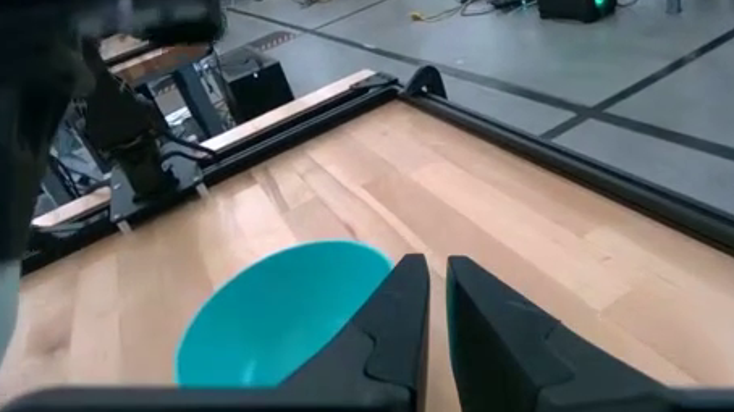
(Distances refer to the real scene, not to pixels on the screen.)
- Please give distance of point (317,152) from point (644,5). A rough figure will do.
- 3.31 metres
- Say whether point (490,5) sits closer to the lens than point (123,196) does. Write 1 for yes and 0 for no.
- 0
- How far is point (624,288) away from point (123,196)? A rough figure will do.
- 0.61 metres
